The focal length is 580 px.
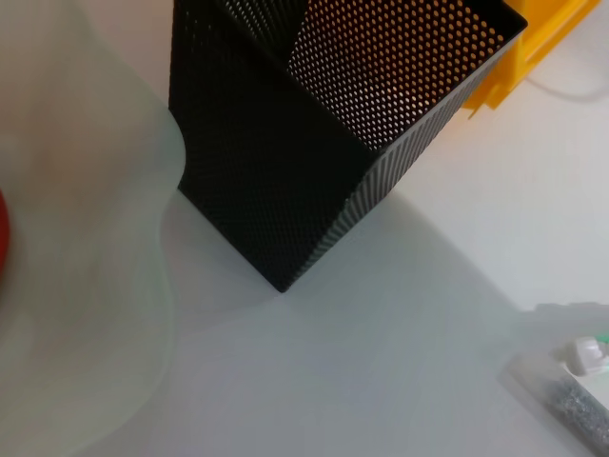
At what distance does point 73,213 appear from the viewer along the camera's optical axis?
0.700ft

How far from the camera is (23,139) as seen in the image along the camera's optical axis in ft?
0.720

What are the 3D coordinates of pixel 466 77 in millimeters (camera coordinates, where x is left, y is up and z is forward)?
(-45, 41, 155)

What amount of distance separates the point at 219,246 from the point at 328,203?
81 mm

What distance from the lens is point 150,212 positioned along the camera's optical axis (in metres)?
0.180

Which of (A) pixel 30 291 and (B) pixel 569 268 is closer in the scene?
(A) pixel 30 291

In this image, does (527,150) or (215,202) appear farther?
(527,150)

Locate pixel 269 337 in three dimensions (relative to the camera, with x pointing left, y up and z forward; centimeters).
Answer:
(1.1, -4.1, 22.6)

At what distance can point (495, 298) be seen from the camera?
255 mm

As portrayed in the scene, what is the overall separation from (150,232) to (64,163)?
0.194 ft

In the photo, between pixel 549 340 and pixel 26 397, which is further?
pixel 549 340

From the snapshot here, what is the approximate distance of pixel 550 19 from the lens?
0.247m

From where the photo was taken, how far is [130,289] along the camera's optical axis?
0.179 meters

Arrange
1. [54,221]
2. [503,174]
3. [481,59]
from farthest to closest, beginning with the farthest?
[503,174] > [54,221] > [481,59]

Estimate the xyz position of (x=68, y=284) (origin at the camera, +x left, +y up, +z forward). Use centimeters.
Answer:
(8.2, -1.9, 20.7)

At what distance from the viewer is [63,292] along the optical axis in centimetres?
20.7

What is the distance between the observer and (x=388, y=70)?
21.4 cm

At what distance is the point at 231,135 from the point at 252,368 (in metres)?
0.091

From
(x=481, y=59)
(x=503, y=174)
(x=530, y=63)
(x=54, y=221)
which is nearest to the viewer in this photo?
(x=481, y=59)

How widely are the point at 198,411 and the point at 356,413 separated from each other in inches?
2.33

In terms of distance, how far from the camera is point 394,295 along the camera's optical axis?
0.245 meters

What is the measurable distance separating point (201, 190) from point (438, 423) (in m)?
0.129

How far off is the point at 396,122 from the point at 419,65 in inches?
1.08
